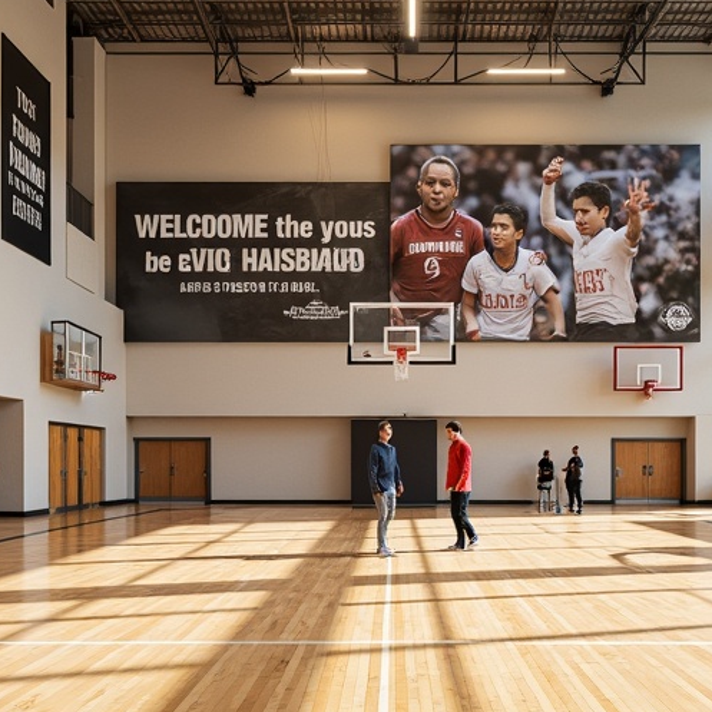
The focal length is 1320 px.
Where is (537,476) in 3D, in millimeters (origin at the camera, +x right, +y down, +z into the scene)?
(4486, 2941, 32847)

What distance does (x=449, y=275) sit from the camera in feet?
110

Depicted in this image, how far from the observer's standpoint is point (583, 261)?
33.4 meters

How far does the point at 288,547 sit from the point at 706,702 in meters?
12.0

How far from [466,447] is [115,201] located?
61.8 feet

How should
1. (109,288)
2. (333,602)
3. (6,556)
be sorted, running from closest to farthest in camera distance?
(333,602)
(6,556)
(109,288)

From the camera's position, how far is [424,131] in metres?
33.8

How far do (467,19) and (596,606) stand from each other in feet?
75.3

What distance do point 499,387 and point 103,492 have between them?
400 inches

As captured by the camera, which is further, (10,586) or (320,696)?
(10,586)

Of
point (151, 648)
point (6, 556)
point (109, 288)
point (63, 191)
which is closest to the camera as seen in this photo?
point (151, 648)

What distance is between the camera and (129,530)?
23.1m

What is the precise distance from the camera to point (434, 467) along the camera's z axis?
3377 cm

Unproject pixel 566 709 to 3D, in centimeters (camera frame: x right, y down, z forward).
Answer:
(115, 193, 741)

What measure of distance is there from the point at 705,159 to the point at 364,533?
657 inches

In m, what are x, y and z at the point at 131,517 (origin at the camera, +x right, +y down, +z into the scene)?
(-4.63, 3.31, 27.62)

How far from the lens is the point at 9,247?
80.6 ft

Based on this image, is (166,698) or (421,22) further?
(421,22)

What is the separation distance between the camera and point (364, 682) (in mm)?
8235

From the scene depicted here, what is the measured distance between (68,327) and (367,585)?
15.7 metres

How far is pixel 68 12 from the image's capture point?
31.1 metres

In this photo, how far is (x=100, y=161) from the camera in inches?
1303

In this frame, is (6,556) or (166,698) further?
(6,556)
